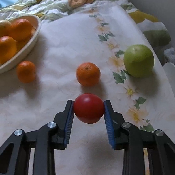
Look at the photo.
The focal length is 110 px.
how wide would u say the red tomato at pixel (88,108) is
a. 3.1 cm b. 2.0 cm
a
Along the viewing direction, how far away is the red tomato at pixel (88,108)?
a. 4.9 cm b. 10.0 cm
b
